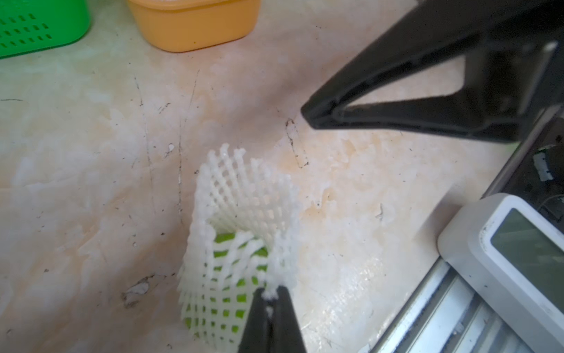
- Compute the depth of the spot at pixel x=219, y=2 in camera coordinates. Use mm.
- 224mm
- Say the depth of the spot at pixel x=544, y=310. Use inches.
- 8in
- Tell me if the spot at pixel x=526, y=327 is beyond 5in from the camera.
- Yep
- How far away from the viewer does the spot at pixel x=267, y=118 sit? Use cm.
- 26cm
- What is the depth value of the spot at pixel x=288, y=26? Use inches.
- 13in
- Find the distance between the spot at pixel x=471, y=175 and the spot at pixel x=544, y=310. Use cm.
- 14cm
